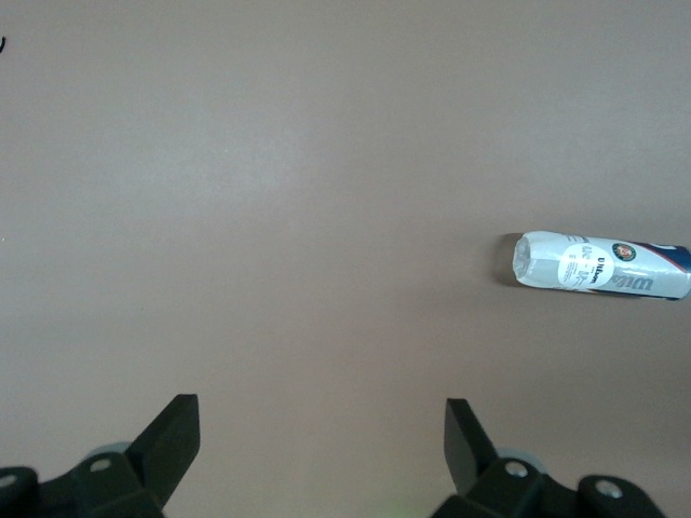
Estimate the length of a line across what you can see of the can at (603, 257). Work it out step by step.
Physical span: about 7.0 cm
Endpoints: (600, 292), (605, 238)
Span in pixels = sqrt((605 - 600)^2 + (292 - 238)^2) = 54 px
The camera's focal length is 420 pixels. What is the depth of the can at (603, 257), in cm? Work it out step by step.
Distance from the camera = focal length * physical span / span in pixels = 420 * 7.0 / 54 = 54.4 cm
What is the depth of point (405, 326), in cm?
62.5
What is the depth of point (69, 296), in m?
0.637
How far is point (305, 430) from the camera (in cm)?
66.0
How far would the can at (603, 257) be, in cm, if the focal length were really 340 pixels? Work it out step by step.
Distance from the camera = focal length * physical span / span in pixels = 340 * 7.0 / 54 = 44.1 cm
